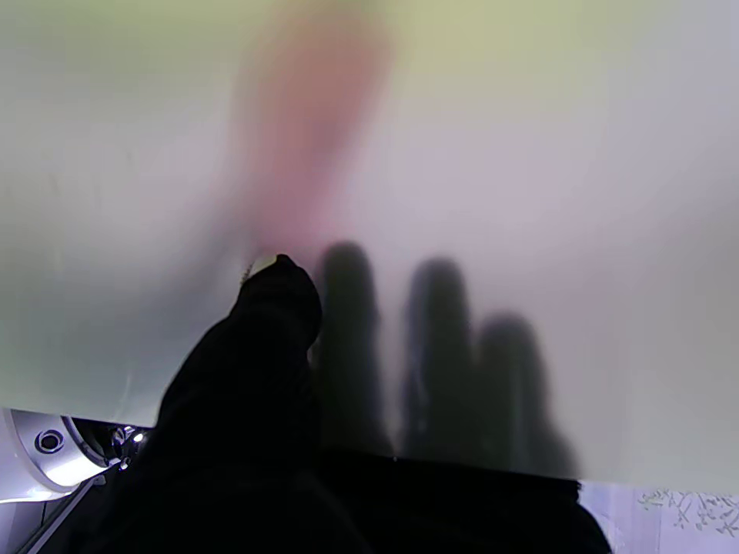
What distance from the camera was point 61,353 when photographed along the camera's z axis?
0.12 metres

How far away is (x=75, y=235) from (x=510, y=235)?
0.13 m

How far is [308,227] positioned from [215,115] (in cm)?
4.6

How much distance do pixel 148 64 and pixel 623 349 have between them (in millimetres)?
169

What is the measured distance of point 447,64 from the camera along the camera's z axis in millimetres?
135

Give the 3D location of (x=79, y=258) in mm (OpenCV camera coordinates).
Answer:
(-88, -6, 124)

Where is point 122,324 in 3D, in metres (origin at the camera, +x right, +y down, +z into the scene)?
(-0.076, 0.014, 0.124)

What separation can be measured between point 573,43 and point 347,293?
0.11 meters

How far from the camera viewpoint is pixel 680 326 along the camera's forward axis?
0.13 m

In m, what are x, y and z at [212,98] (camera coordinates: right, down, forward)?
(-0.049, -0.056, 0.132)

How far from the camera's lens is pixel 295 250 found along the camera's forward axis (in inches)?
5.04

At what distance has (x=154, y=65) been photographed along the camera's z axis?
0.13 metres

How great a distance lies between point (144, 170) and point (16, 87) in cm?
4.6

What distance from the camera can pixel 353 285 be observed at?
12.7 cm

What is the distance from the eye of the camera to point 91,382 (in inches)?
4.84

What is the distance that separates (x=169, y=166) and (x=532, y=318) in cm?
11.9

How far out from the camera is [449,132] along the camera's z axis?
0.437 feet

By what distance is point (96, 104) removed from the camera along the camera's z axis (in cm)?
12.7
